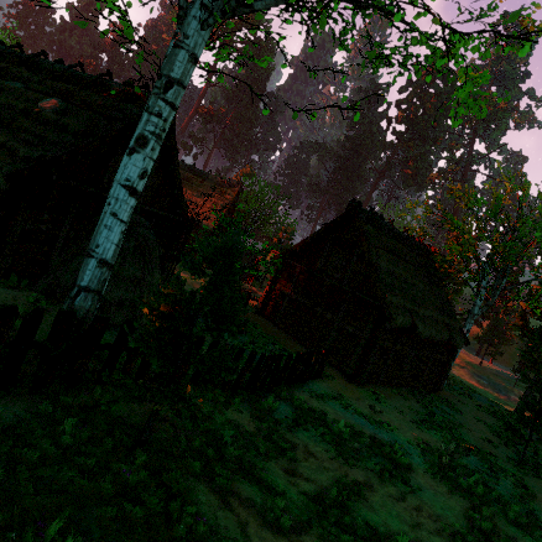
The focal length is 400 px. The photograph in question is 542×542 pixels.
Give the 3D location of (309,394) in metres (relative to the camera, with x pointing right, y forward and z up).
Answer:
(1.42, 14.19, -4.29)

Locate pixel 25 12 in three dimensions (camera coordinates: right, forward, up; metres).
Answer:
(-40.13, 64.26, 42.53)

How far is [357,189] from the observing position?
70.1 m

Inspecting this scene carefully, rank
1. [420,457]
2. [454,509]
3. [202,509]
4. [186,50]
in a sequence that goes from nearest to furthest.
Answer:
[202,509] < [186,50] < [454,509] < [420,457]

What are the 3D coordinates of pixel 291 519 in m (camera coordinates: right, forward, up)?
(0.38, 7.07, -4.25)

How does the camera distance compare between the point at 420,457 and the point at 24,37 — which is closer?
the point at 420,457

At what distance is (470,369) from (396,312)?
32.3 metres

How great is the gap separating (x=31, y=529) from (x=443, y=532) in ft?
28.3

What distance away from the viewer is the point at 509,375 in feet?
158

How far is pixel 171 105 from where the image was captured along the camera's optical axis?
7.43 meters

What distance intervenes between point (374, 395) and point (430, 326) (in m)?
5.16

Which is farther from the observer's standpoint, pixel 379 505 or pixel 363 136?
pixel 363 136

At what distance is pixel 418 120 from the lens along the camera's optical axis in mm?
62291

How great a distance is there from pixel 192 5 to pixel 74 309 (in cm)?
652

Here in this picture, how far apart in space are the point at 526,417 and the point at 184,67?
1815cm

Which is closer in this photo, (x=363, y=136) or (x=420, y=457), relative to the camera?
(x=420, y=457)

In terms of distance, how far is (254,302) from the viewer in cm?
2646

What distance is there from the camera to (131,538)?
481 cm

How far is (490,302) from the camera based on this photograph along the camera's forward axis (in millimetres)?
24750

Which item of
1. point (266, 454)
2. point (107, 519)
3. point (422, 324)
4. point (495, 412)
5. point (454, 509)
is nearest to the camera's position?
point (107, 519)

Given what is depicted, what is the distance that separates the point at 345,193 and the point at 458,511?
60778 millimetres

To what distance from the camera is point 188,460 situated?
261 inches

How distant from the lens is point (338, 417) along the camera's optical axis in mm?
13181
